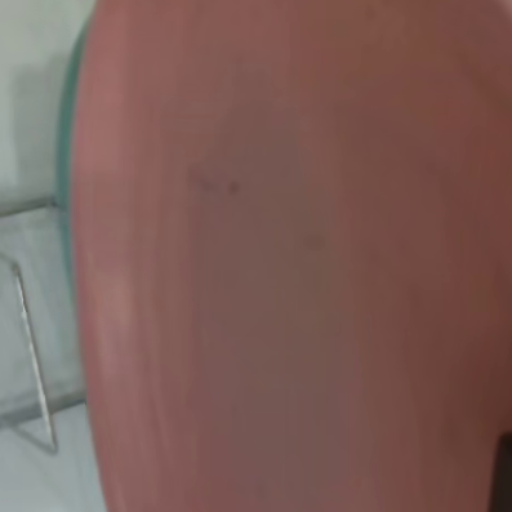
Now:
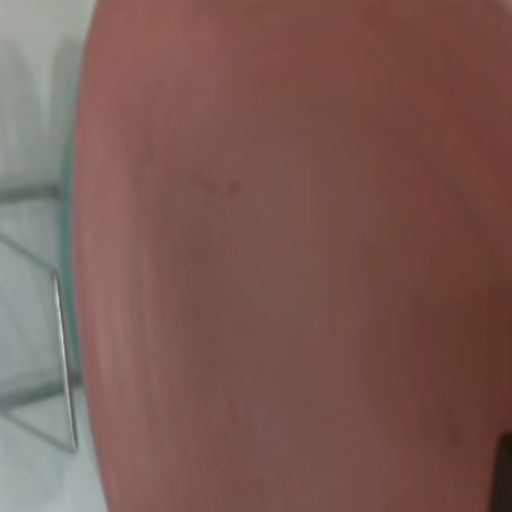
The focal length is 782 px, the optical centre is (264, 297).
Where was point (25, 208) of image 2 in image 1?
[24, 221]
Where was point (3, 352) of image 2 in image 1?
[13, 366]
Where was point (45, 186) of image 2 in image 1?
[43, 198]
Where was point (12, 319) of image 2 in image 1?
[19, 332]
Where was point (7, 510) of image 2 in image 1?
out of view
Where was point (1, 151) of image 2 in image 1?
out of view
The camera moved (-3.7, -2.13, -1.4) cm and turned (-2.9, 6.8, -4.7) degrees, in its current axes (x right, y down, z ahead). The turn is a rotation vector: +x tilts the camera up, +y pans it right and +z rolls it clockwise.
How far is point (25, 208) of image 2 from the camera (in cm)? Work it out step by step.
In image 1: (24, 221)
Lens distortion: small
With the camera's turn undone = (24, 221) rotated by (2.9, -6.8, 4.7) degrees = (-75, 152)
Disparity in x = -75 - 25 = -100 px
Pixels from centre = -75 - 264 = -339 px
Depth = (focal length * move right - pixels from centre * move ahead) / disparity = (782 * (-3.7) - (-339) * (-1.4)) / (-100) = (-2893.4 - 474.6) / (-100) = -3368 / (-100) = 33.7 cm
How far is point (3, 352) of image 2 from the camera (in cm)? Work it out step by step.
In image 1: (13, 366)
Lens distortion: small
With the camera's turn undone = (13, 366) rotated by (2.9, -6.8, 4.7) degrees = (-97, 303)
Disparity in x = -97 - 3 = -100 px
Pixels from centre = -97 - 264 = -361 px
Depth = (focal length * move right - pixels from centre * move ahead) / disparity = (782 * (-3.7) - (-361) * (-1.4)) / (-100) = (-2893.4 - 505.4) / (-100) = -3398.8 / (-100) = 34.0 cm
